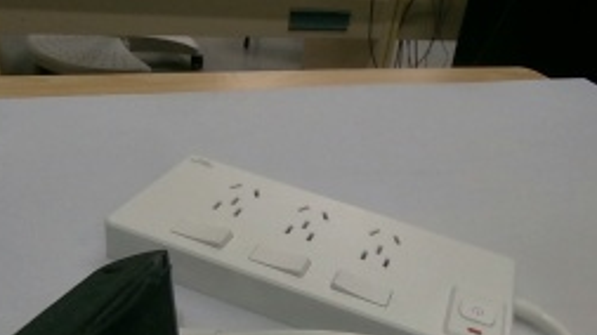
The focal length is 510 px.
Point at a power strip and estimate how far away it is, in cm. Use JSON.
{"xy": [310, 253], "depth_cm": 27.0}
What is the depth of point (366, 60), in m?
1.95
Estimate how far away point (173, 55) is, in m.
2.24
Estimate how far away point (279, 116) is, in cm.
45.6
